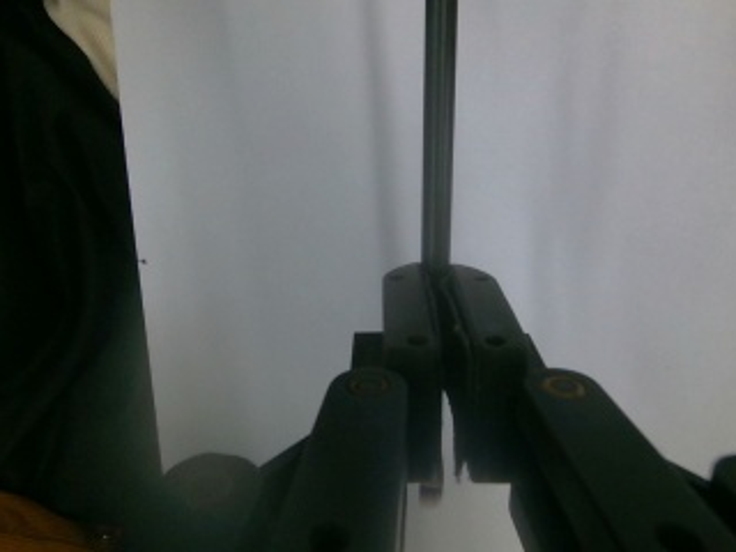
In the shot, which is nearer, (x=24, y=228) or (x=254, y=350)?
(x=254, y=350)

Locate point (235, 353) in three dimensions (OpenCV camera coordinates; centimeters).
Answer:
(-4.7, 2.8, 18.1)

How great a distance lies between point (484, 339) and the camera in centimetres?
7.8

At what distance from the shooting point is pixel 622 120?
0.510 ft

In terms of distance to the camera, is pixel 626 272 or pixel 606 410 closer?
pixel 606 410

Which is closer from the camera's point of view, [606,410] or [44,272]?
[606,410]

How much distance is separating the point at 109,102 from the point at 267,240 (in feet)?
0.547

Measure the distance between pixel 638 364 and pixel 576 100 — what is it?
89 mm

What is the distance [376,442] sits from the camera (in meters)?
0.061

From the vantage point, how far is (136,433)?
25.5 cm

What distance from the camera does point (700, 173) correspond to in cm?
15.4

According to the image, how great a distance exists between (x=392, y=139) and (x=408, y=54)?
0.028 m

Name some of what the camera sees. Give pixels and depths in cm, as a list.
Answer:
- rod (438,127): 10.0 cm

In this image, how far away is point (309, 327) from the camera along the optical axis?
17.6 centimetres

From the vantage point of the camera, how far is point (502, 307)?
0.288ft

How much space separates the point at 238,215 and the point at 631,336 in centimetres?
14.0

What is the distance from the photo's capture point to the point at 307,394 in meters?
0.179

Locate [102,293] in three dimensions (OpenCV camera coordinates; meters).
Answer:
(-0.132, 0.009, 0.252)
